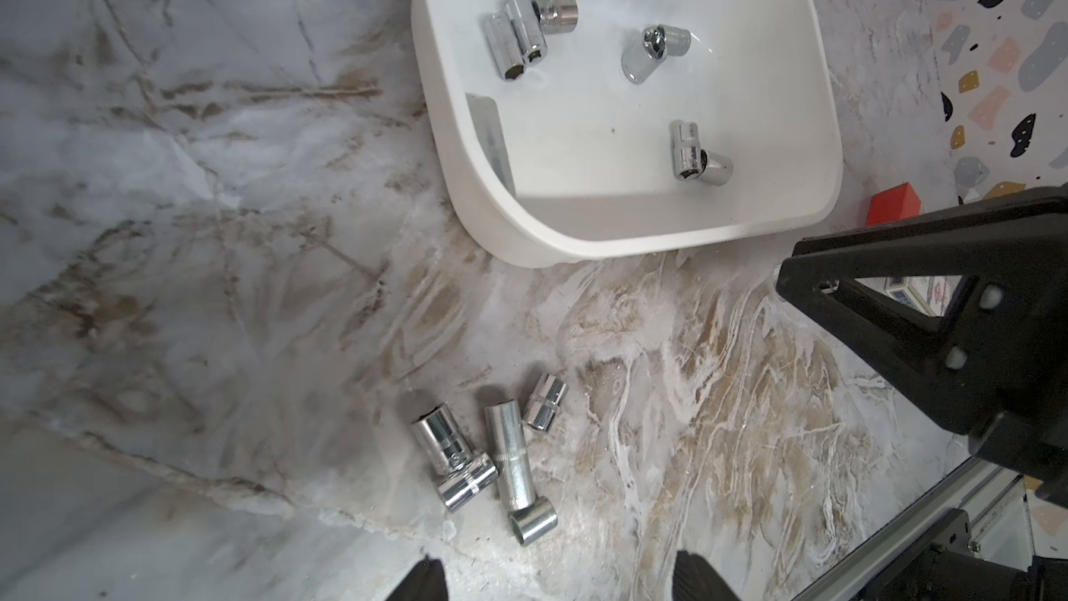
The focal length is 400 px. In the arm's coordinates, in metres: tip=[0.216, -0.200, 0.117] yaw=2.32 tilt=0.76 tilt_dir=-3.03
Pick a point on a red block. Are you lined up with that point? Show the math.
Red block: at (895, 205)
Spot straight below the gripper: (459, 499)
Error right in the image ~ 0.390 m
Error up in the image ~ 0.205 m
Image right, in the arm's axes = (cos(yaw), sin(yaw)) = (cos(2.32), sin(2.32)) = (-0.681, 0.732)
Image up, in the arm's axes = (-sin(yaw), cos(yaw)) = (-0.732, -0.681)
Move = error right * image right + error up * image up = 0.390 * (-0.681, 0.732) + 0.205 * (-0.732, -0.681) = (-0.416, 0.146) m
Target = tip + move = (0.216, -0.200) + (-0.416, 0.146) = (-0.200, -0.054) m
Distance to move = sqrt((-0.416)**2 + 0.146**2) = 0.441 m
Lined up (within 0.02 m)? 0.441 >= 0.02, so no
